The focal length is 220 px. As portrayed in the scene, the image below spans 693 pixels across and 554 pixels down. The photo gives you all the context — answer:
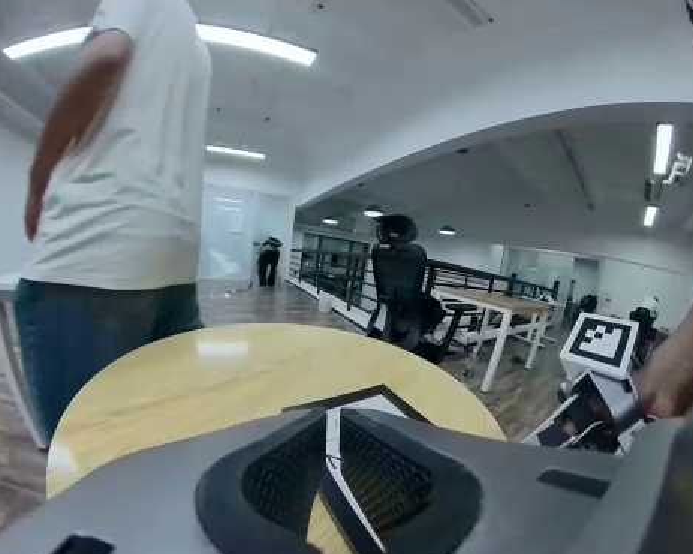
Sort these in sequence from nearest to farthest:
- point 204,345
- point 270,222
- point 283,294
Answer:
point 204,345, point 283,294, point 270,222

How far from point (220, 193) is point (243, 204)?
2.061 feet

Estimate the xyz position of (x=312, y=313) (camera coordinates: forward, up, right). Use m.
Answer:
(3.404, -0.559, -0.526)

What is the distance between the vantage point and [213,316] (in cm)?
261.4

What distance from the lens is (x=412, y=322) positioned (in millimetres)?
1268

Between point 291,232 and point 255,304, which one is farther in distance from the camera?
point 291,232

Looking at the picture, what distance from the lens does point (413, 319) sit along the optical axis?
4.115ft

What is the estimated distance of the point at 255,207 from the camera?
5.592 metres

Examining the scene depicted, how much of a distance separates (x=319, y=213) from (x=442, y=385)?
6.393 m

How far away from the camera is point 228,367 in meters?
0.333

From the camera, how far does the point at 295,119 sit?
4.317 metres

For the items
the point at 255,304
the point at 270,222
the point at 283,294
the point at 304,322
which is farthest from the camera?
the point at 270,222

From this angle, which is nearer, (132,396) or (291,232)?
(132,396)

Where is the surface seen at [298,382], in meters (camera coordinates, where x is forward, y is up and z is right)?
(0.327, -0.165, -0.075)

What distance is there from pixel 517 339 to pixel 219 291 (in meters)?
5.726

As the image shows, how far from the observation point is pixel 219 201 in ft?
16.908

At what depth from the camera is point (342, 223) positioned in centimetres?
665.5

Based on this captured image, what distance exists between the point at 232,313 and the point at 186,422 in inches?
117.83

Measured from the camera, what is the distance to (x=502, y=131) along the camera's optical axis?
154.3cm

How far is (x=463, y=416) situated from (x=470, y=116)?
2.380 meters

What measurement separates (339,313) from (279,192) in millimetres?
4069

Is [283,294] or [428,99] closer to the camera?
[428,99]

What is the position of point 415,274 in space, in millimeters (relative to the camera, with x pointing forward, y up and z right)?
(1182, 15, 364)
